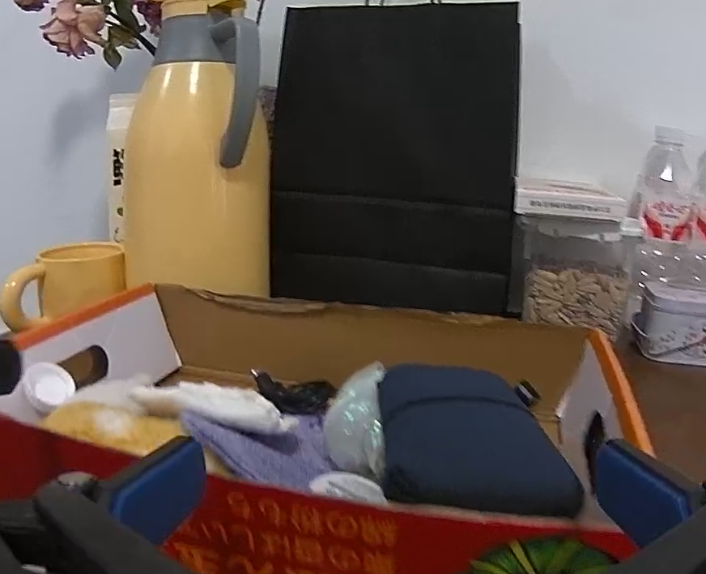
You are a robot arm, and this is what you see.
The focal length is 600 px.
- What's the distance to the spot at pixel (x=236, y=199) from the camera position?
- 51.7 centimetres
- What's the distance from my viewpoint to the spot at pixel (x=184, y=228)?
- 50.7 centimetres
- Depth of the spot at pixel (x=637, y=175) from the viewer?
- 61.4 centimetres
